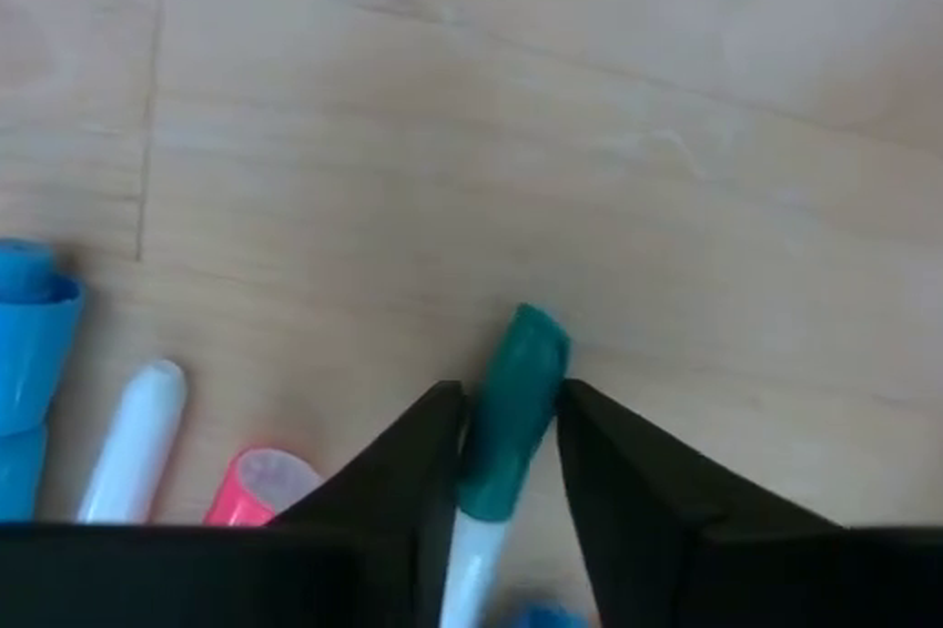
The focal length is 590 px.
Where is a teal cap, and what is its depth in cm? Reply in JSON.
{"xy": [528, 363], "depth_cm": 9.4}
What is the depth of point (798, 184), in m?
0.093
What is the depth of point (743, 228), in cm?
9.5
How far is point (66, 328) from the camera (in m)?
0.087
